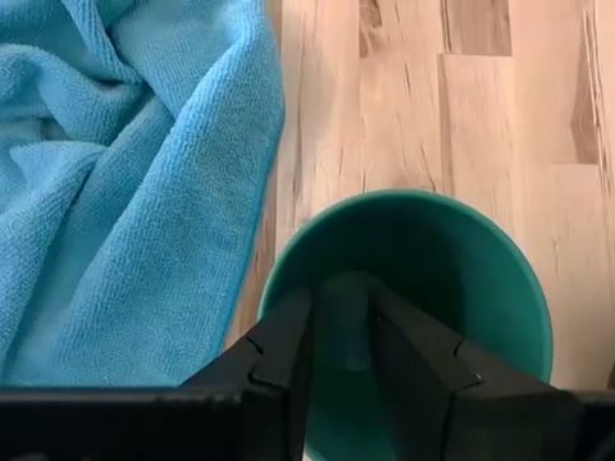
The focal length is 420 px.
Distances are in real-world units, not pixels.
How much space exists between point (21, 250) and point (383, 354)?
0.560 ft

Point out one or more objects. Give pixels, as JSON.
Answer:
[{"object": "teal cup", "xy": [410, 295]}]

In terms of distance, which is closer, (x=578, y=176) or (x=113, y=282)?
(x=113, y=282)

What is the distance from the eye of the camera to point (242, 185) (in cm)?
21.0

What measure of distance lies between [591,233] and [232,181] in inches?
7.59

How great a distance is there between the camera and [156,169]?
0.189 m

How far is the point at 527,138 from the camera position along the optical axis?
0.755ft

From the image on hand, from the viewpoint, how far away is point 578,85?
9.34 inches

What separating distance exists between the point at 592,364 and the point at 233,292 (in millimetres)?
187

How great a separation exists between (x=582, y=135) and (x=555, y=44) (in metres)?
0.057

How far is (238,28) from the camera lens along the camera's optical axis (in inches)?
8.29

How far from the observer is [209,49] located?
0.704ft

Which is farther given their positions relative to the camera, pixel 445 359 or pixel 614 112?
pixel 614 112

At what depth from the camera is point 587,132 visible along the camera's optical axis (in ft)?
0.761

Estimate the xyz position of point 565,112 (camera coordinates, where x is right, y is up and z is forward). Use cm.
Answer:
(14.7, 6.7, 23.4)

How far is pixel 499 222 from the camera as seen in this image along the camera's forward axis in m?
0.221

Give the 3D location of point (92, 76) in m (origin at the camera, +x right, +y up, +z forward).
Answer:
(-0.106, 0.077, 0.205)

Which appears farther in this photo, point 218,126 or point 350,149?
point 350,149
